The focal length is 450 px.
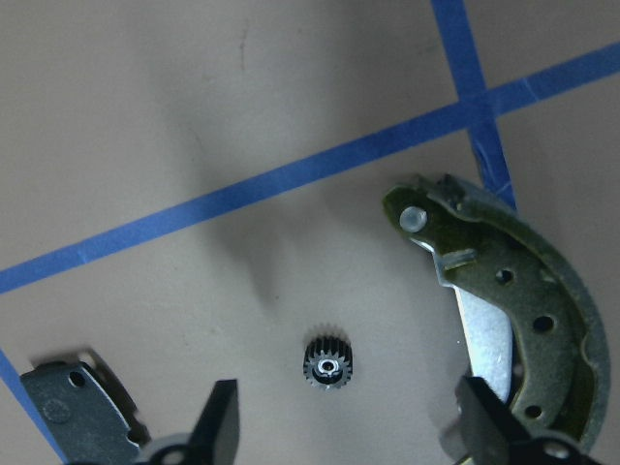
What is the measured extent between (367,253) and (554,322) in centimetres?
7.4

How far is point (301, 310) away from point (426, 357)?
0.059 m

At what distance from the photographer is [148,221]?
7.29 inches

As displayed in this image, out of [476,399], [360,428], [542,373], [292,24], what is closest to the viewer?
[476,399]

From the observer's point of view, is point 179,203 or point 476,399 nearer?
point 476,399

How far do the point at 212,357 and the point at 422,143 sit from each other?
132mm

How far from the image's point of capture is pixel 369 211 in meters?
0.177

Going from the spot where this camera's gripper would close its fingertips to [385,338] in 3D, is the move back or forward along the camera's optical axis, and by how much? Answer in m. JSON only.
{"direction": "forward", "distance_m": 0.037}

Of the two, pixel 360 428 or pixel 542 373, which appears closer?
pixel 542 373

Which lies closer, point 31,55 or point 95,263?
point 31,55

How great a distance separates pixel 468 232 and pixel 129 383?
0.170 metres

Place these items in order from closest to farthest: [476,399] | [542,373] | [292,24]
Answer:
[476,399], [292,24], [542,373]

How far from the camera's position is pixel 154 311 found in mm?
200

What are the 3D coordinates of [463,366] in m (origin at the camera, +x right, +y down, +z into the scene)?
(0.067, 0.059, 0.199)

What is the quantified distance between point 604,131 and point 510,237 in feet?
0.172

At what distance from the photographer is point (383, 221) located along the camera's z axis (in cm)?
17.8

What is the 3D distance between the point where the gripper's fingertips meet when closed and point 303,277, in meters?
0.051

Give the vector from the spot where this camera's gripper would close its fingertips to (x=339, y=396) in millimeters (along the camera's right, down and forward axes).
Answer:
(0, 18, 50)

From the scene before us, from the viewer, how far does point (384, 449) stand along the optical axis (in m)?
0.219

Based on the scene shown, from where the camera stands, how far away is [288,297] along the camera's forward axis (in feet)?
0.634

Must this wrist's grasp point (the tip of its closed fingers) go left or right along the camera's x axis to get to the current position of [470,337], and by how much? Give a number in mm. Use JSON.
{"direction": "right", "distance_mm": 50}

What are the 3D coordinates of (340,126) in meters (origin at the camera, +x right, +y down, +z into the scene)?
(0.010, -0.040, 0.166)

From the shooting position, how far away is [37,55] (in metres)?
0.165

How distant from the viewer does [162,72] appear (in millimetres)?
164

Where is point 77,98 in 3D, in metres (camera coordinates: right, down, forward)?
(-0.089, -0.051, 0.169)

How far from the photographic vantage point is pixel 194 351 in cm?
20.7

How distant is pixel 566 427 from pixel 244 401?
5.49 inches
